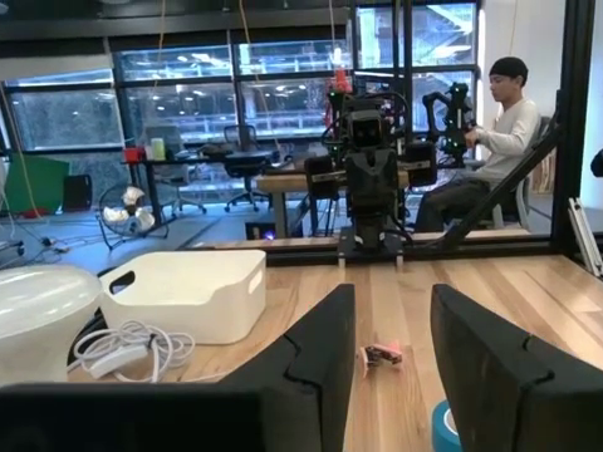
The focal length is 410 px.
| the white lamp near (24,308) relative offset (hand frame) | 19.8 centimeters left, 6.3 centimeters down, 10.0 centimeters forward |
| fingertips to the white plug near (131,353) | 43.7 centimeters |
